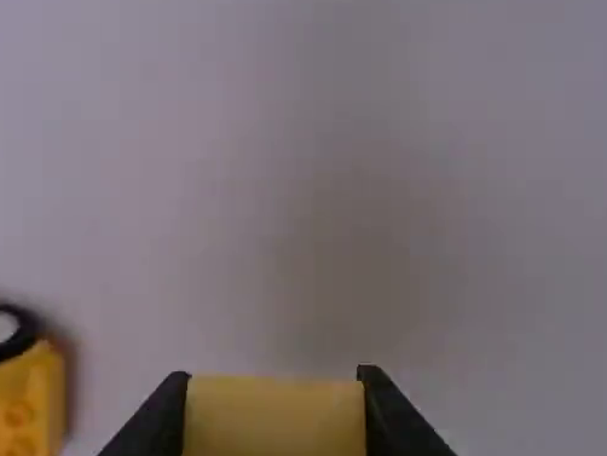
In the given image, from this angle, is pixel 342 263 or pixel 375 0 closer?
pixel 375 0

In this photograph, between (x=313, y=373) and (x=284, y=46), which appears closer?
(x=284, y=46)

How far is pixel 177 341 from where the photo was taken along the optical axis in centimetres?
15.3

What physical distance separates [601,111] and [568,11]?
2.5 centimetres

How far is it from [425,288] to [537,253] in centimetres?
3.1

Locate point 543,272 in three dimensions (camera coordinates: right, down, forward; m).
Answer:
(0.066, 0.012, 0.134)

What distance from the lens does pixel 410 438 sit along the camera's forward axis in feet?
0.216

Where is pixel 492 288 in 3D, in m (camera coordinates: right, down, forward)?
(0.053, 0.017, 0.137)

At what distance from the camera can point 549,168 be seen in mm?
124

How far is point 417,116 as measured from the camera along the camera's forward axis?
0.122m

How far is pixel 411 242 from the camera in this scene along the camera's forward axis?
13.4 cm

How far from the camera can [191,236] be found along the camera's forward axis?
0.139 meters

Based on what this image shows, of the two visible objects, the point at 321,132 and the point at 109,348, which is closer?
the point at 321,132

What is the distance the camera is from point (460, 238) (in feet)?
0.435

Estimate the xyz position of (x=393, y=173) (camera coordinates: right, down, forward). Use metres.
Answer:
(0.024, -0.014, 0.128)

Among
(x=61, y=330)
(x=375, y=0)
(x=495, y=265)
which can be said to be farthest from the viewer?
(x=61, y=330)

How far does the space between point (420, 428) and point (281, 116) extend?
84 mm

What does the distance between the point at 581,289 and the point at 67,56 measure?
0.507 feet

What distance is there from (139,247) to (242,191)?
3.7 cm

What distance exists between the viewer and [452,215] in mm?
130

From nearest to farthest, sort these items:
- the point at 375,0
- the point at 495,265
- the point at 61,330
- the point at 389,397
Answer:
1. the point at 389,397
2. the point at 375,0
3. the point at 495,265
4. the point at 61,330

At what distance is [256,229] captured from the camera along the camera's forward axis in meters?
0.136

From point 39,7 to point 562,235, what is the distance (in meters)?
0.151
